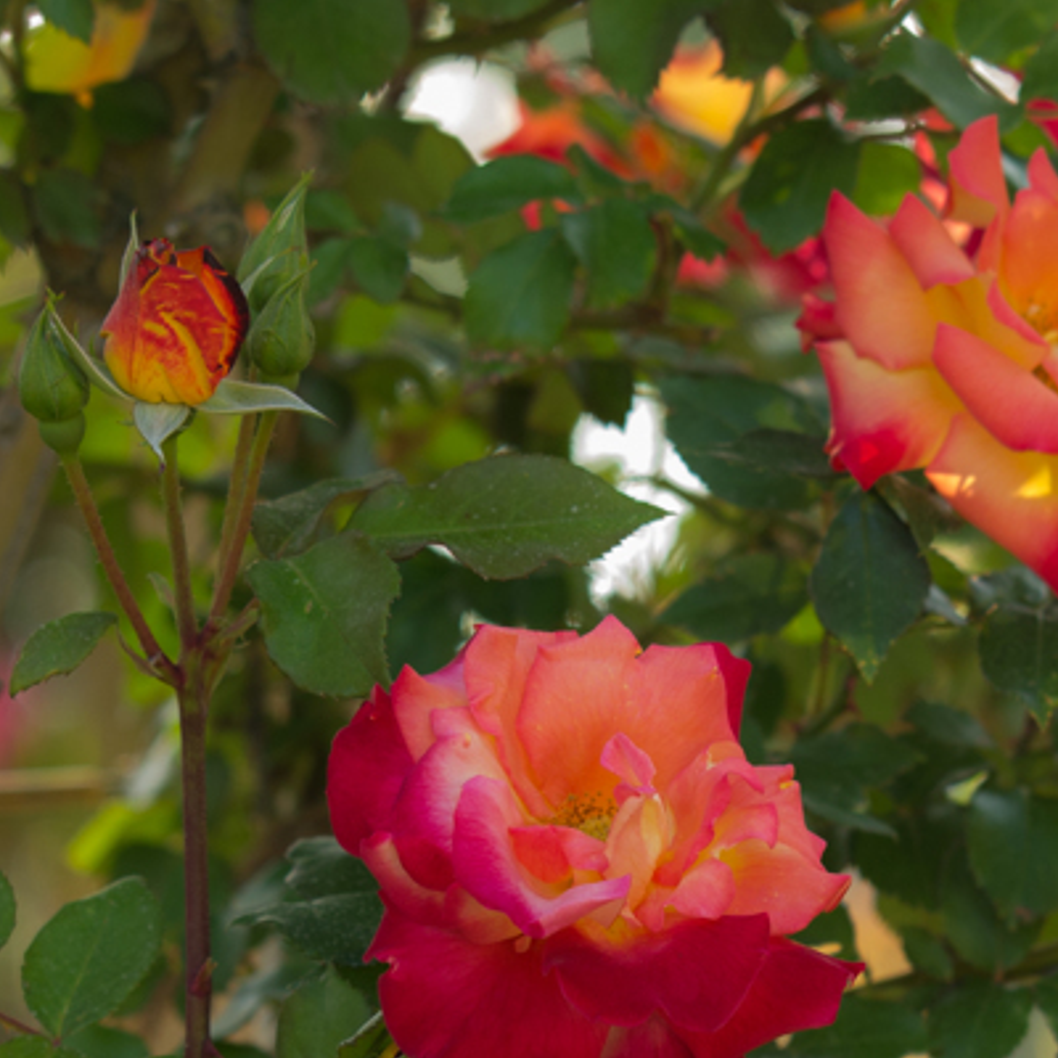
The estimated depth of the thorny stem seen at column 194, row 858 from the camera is 544 millimetres.
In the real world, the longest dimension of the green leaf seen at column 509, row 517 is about 55 millimetres.
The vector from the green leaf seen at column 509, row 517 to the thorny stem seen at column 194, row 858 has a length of 82 millimetres.
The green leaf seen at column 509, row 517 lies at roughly 539 millimetres from the camera.
